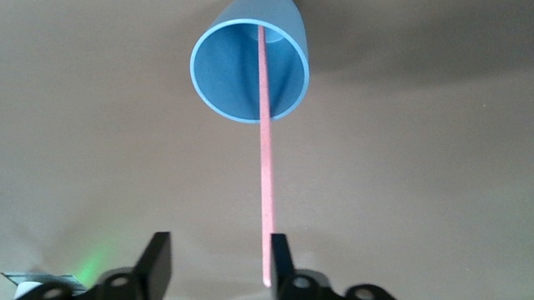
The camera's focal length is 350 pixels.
In the pointing direction, the distance still to close between the jaws and the blue cup is 127 millimeters.
To aim directly at the blue cup, the end effector must shift, in its own camera frame, up.
